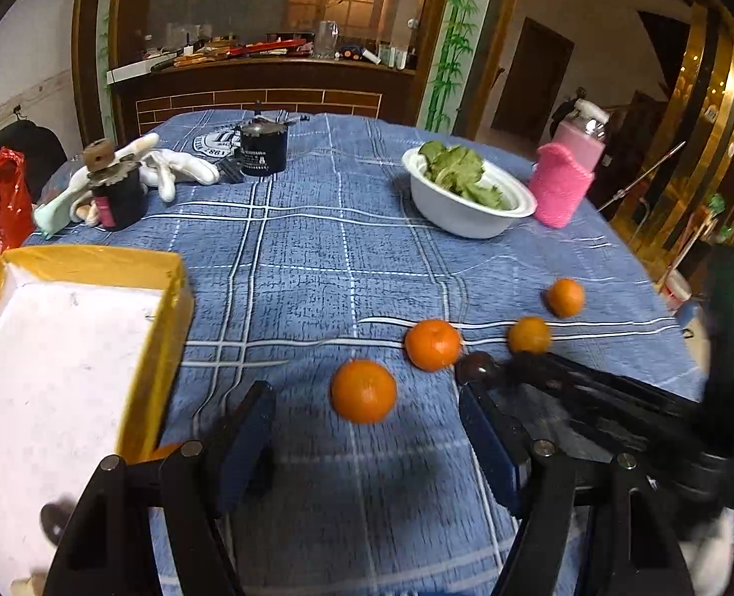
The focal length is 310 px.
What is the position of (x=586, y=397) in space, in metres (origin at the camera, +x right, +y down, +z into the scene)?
(0.090, 0.040, 0.098)

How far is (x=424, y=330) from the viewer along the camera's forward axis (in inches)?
7.14

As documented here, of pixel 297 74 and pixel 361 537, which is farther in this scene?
pixel 297 74

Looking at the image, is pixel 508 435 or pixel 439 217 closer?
pixel 508 435

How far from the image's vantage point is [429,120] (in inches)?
44.33

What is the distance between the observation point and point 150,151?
24.0 cm

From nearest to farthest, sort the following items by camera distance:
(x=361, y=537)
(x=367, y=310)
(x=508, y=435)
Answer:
(x=508, y=435), (x=361, y=537), (x=367, y=310)

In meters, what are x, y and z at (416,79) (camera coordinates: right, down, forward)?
(0.171, -0.761, 0.869)

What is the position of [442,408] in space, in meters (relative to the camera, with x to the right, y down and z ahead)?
(0.045, 0.066, 0.174)

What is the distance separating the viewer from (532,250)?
0.997ft

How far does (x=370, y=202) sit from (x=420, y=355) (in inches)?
7.38

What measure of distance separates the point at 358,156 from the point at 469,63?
101.6 cm

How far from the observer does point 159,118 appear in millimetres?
838

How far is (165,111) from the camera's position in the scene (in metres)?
0.821

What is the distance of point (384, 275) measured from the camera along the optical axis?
241 millimetres

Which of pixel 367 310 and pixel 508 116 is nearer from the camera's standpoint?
pixel 367 310

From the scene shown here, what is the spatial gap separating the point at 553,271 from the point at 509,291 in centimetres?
9.0

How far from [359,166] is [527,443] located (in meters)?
0.360

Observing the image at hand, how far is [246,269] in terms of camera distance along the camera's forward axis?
0.218 m

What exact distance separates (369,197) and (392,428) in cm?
23.7

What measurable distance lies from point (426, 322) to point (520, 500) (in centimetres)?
13.2

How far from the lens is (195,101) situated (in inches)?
32.09

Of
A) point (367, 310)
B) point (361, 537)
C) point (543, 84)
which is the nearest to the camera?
point (361, 537)
